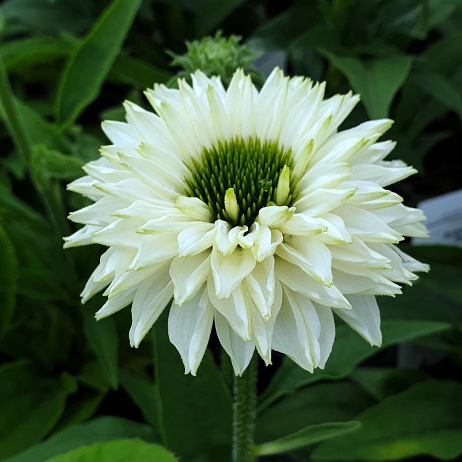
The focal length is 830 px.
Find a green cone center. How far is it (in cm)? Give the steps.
Position in the image: (239, 177)
Edge pixels: (186, 189), (291, 165)
Size in pixels = sqrt((291 - 186)**2 + (189 - 165)**2) = 108 px
True size ~ 2.8 cm
Depth = focal length * true size / size in pixels = 830 * 2.8 / 108 = 21.5 cm
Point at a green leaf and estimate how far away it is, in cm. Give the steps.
Position in the image: (346, 356)
Edge pixels: (261, 395), (445, 323)
Size in pixels = sqrt((445 - 261)**2 + (395 - 323)**2) = 198 px
True size ~ 5.9 cm
Depth = focal length * true size / size in pixels = 830 * 5.9 / 198 = 24.7 cm
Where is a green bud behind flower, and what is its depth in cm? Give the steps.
Position in the image: (215, 59)
Edge pixels: (171, 60), (259, 55)
Size in pixels = sqrt((259 - 171)**2 + (60 - 55)**2) = 88 px
True size ~ 2.7 cm
Depth = focal length * true size / size in pixels = 830 * 2.7 / 88 = 25.5 cm
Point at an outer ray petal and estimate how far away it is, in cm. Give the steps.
Position in the image: (192, 330)
Edge pixels: (187, 372), (200, 290)
Size in pixels = sqrt((200 - 187)**2 + (372 - 290)**2) = 83 px
True size ~ 1.9 cm
Depth = focal length * true size / size in pixels = 830 * 1.9 / 83 = 19.0 cm
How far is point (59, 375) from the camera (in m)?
0.316
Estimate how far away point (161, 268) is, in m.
0.200
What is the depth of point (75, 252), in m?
0.301
